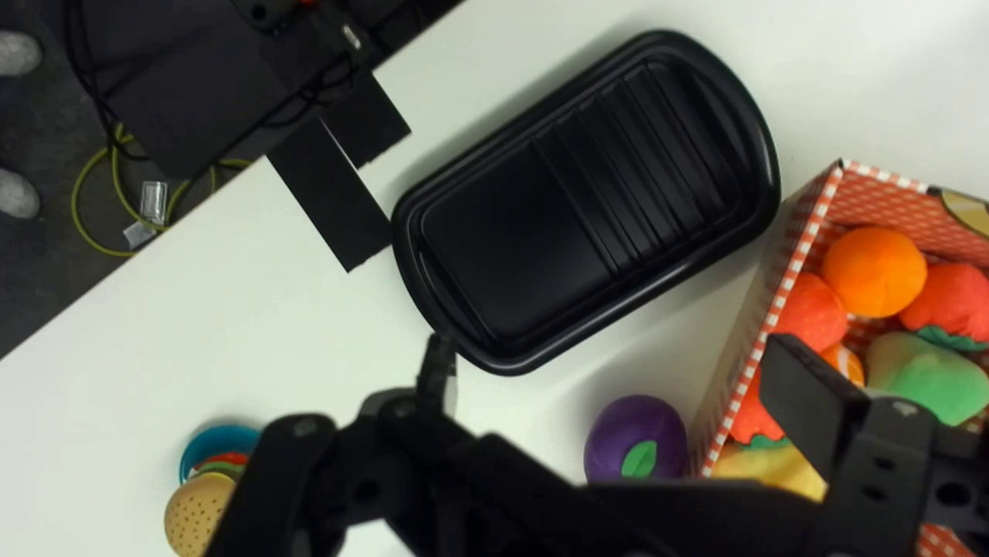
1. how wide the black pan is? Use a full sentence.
The black pan has a width of 157mm.
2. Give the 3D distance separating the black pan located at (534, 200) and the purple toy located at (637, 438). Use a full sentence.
The direct distance between the black pan and the purple toy works out to 179mm.
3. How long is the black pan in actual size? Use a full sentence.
Lengthwise, the black pan comes in at around 262mm.
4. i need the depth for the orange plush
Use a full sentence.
From the lens, the orange plush is about 342mm away.
